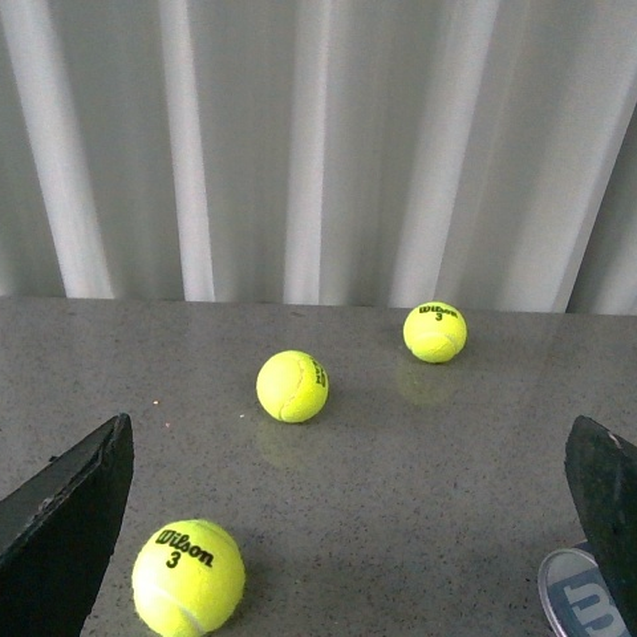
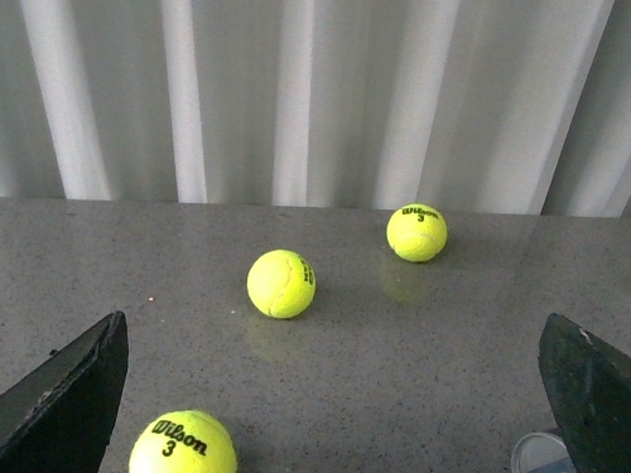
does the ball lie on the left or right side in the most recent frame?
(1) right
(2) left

(2) left

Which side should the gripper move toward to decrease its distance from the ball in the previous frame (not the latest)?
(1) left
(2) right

(1) left

